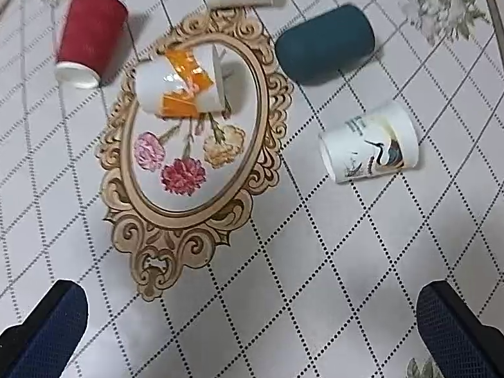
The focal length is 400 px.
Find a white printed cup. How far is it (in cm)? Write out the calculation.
Position in the image: (371, 142)
Opposite edges: (360, 116), (381, 176)
Apparent size = sqrt((381 - 360)^2 + (176 - 116)^2) = 64 px
Physical size ≈ 6.1 cm
Distance from the camera = focal length * physical size / apparent size = 400 * 6.1 / 64 = 38.1 cm
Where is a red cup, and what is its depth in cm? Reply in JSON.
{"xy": [89, 47], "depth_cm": 42.6}
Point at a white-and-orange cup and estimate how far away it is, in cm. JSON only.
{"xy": [182, 89], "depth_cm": 37.9}
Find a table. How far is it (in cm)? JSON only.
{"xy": [319, 280], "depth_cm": 36.3}
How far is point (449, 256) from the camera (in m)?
0.360
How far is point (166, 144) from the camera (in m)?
0.429
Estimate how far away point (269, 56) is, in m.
0.462
